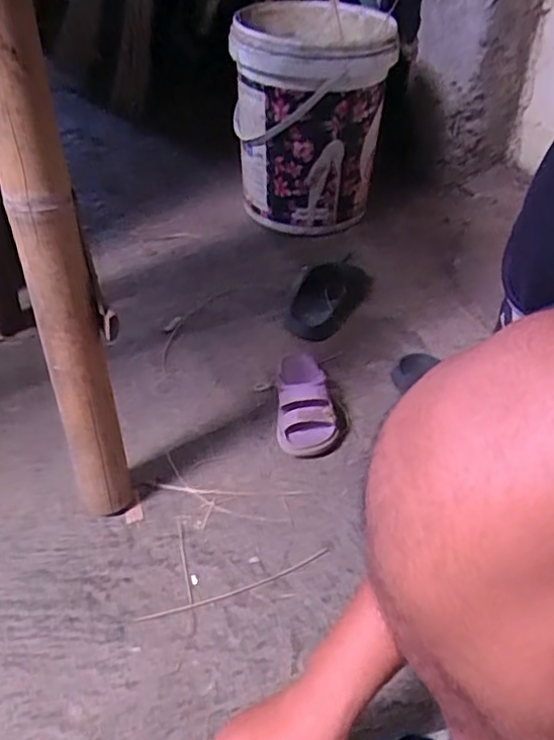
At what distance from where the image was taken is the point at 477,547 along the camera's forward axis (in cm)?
23.3

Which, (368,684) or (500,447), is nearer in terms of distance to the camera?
(500,447)

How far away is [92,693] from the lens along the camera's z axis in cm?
63.9

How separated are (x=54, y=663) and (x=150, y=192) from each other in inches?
42.80

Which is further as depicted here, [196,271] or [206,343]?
[196,271]

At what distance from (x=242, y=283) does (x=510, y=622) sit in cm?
100.0

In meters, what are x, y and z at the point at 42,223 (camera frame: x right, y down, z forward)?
(-0.201, -0.126, 0.550)

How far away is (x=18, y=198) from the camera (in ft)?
1.756

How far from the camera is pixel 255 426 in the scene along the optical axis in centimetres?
92.1

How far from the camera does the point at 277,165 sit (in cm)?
125.1

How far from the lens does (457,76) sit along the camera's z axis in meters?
1.320

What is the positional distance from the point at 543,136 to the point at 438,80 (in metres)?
0.259

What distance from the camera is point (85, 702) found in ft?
2.077

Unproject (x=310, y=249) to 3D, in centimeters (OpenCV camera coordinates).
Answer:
(6.8, -24.1, 127.9)

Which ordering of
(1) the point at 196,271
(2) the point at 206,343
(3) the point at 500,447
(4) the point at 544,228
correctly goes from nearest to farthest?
(3) the point at 500,447
(4) the point at 544,228
(2) the point at 206,343
(1) the point at 196,271

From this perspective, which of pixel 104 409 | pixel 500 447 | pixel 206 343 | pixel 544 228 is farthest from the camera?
pixel 206 343

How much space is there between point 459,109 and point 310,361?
728 millimetres

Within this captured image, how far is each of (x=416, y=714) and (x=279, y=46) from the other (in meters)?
1.005

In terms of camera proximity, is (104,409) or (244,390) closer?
(104,409)

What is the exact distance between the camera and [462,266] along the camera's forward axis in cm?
124.0

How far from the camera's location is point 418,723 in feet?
2.017

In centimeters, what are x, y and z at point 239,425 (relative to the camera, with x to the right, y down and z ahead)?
(-5.5, 8.0, 92.4)

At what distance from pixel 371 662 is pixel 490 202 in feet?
3.726
